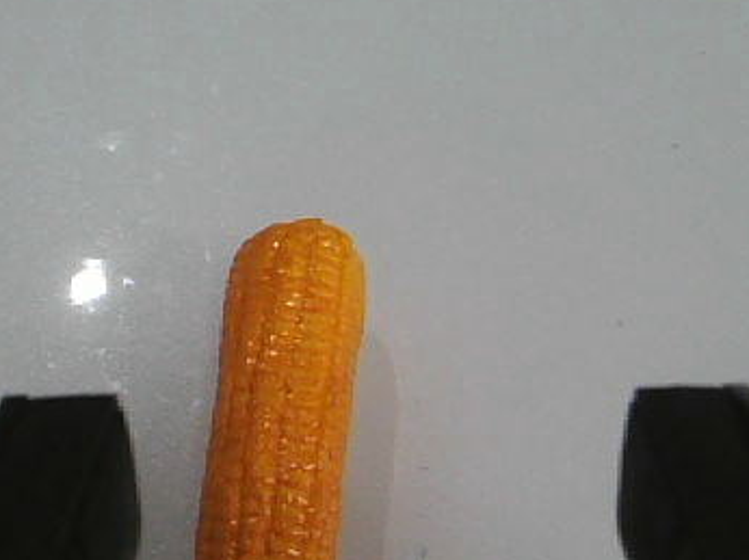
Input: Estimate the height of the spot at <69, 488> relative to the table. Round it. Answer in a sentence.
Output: Its height is 0.23 m.
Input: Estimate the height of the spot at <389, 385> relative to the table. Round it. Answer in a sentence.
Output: Its height is 0.00 m.
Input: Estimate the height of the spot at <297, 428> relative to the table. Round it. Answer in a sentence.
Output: It's 0.04 m up.
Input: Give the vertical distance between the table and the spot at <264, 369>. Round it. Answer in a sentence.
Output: It's 0.04 m up.
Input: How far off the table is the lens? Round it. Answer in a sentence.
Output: It's 0.32 m up.
